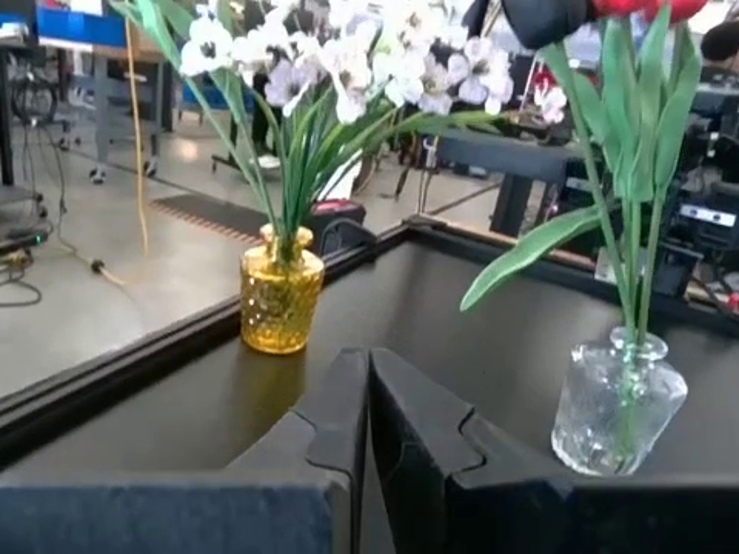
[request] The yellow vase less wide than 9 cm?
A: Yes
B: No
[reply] A: Yes
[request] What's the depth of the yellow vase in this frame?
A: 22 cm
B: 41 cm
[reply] B: 41 cm
